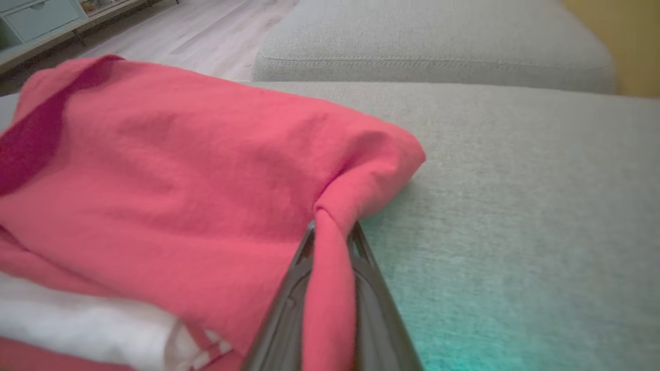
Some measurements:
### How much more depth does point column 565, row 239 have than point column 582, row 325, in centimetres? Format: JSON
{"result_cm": 2.1}

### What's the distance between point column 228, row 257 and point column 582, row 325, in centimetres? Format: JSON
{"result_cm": 12.7}

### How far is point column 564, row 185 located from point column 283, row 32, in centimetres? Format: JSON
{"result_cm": 44.4}

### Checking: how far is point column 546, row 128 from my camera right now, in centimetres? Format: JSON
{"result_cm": 16.3}

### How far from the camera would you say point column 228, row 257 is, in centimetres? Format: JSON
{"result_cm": 9.0}

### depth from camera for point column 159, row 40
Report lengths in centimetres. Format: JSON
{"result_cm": 155.9}

